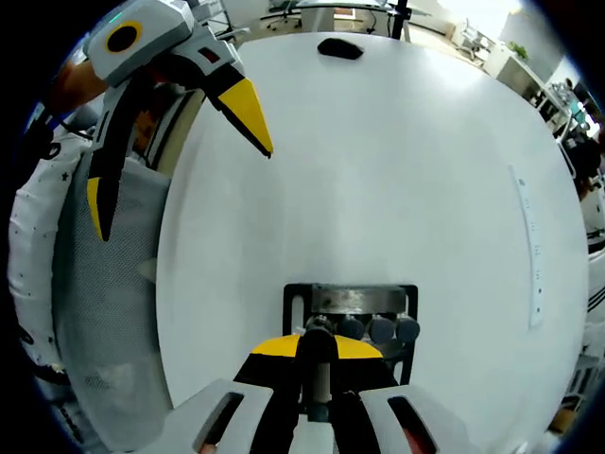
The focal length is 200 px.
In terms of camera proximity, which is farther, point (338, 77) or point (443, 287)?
point (338, 77)

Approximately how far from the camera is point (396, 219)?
0.678 ft

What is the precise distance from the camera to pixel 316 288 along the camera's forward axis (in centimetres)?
15.8

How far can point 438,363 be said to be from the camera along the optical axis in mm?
171

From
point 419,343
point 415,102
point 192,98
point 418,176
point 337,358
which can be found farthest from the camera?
point 192,98

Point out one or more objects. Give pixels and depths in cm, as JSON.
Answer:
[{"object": "dark rubber stopper", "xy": [319, 333], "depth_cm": 11.7}]

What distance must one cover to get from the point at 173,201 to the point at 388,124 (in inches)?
12.67

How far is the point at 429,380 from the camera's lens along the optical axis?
0.167 meters

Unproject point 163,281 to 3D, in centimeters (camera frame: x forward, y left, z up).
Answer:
(20.9, 19.7, -5.1)

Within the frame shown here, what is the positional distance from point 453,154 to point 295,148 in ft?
0.746

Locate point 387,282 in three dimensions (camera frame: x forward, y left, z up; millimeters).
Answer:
(194, -77, -41)

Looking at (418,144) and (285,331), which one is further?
(418,144)

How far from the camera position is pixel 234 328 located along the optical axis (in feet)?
0.635

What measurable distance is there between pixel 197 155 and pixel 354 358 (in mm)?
309

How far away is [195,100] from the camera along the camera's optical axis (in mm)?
1265

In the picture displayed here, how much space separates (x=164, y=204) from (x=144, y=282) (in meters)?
0.119

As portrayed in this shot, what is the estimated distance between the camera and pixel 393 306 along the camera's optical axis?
0.147 meters

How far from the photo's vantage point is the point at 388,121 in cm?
23.5
